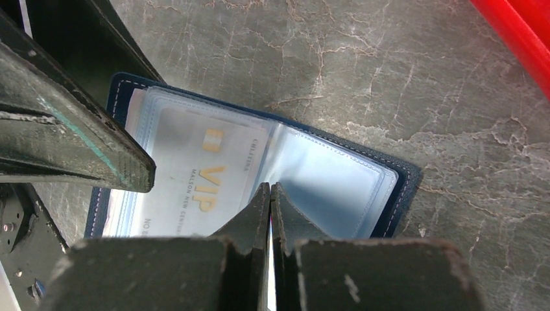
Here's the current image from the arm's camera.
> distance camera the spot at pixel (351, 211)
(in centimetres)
13.3 cm
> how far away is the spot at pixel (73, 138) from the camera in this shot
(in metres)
0.093 m
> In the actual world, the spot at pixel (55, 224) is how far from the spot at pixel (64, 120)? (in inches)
10.7 in
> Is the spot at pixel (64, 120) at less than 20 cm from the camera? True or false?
True
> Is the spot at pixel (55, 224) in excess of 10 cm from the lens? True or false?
True
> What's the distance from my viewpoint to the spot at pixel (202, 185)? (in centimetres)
15.0 cm
